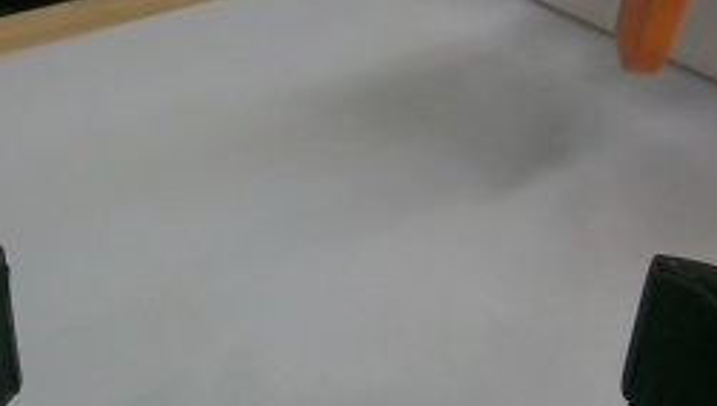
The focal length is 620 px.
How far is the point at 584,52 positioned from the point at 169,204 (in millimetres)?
281

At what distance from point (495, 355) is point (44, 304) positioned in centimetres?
16.8

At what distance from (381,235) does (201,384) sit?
103mm

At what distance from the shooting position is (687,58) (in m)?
0.404

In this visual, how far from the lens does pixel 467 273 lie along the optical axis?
258 millimetres

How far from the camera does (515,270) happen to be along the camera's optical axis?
0.262 metres

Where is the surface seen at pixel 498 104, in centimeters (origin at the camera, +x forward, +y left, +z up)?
(36.0, -7.4, 5.3)

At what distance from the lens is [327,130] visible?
0.324 metres

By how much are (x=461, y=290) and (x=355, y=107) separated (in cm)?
13.3

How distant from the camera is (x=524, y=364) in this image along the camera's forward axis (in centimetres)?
22.7

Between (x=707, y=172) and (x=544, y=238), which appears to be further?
(x=707, y=172)

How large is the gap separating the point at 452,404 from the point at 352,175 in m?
0.124

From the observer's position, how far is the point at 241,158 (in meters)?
0.299

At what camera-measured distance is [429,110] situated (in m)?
0.348

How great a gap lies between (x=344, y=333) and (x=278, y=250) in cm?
4.9

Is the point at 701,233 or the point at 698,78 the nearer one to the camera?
the point at 701,233

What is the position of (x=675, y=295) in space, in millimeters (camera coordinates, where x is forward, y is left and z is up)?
(86, -40, -12)

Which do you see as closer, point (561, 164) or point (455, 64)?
point (561, 164)

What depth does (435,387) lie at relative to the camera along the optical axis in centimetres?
21.5

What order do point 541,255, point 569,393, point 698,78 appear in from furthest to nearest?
point 698,78 > point 541,255 > point 569,393

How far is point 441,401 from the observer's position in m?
0.210

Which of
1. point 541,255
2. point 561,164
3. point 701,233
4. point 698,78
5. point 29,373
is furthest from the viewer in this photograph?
point 698,78

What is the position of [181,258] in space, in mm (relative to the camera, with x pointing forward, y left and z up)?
(244, 72, -23)
